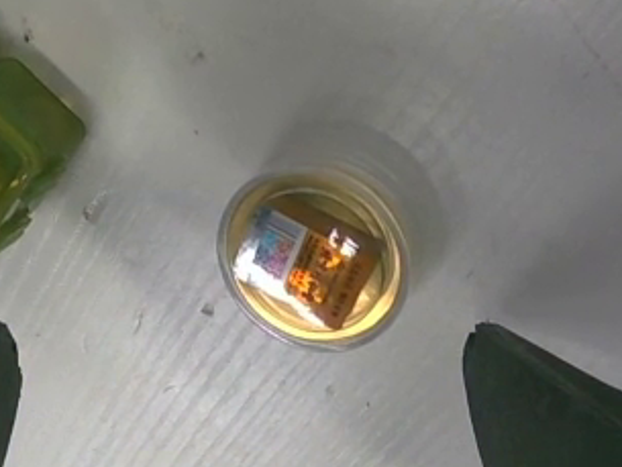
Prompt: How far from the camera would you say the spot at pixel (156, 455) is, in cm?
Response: 21.1 cm

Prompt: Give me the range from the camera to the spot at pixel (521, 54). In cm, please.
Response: 14.0 cm

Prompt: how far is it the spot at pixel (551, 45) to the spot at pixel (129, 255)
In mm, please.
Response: 104 mm

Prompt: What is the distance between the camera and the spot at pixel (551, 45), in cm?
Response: 13.8 cm

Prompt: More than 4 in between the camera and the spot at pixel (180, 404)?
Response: yes

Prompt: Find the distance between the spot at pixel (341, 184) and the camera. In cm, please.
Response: 15.0 cm

